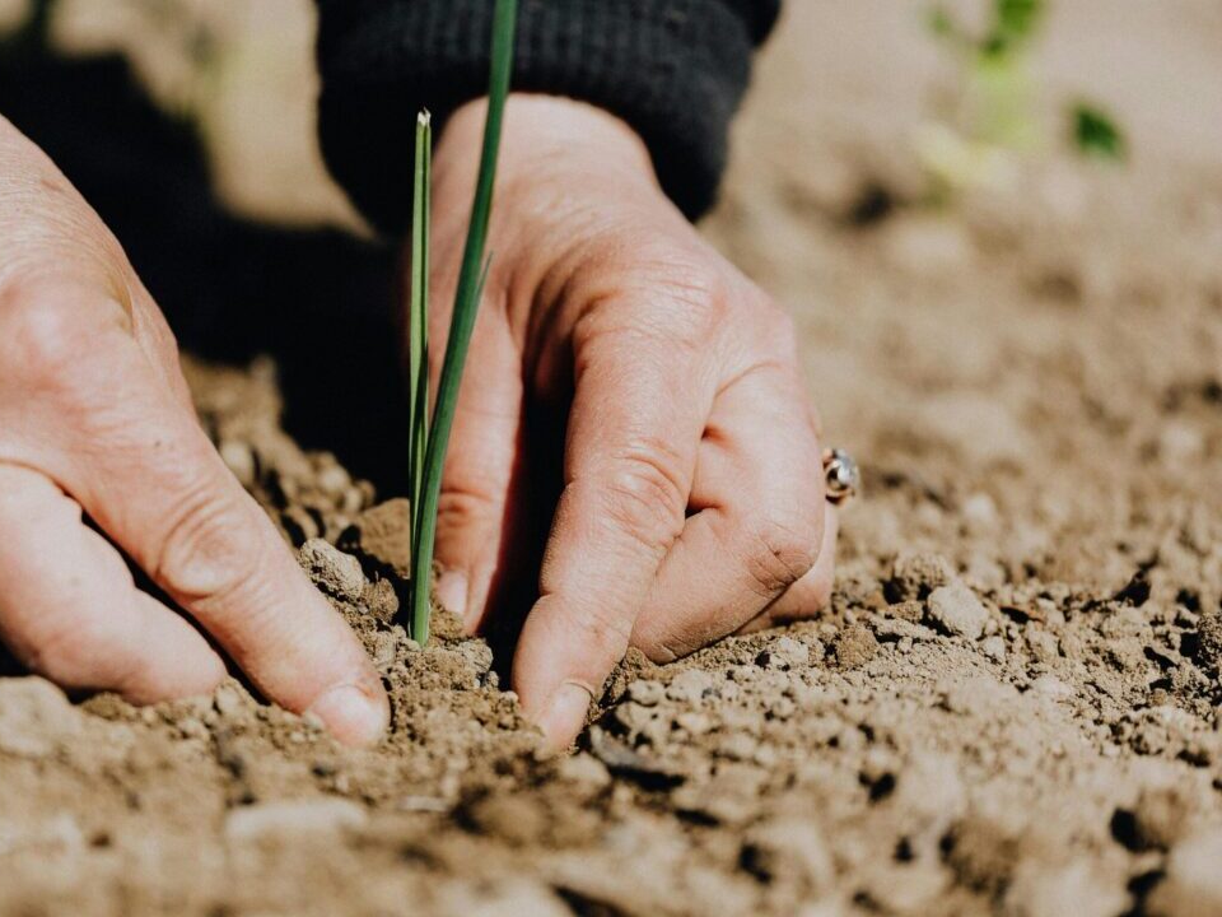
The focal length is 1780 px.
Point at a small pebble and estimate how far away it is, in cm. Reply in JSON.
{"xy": [293, 819], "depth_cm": 27.2}
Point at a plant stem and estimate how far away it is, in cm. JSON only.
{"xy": [419, 307], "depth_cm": 31.6}
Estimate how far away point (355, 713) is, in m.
0.303
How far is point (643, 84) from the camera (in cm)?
42.6
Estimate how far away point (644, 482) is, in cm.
32.8
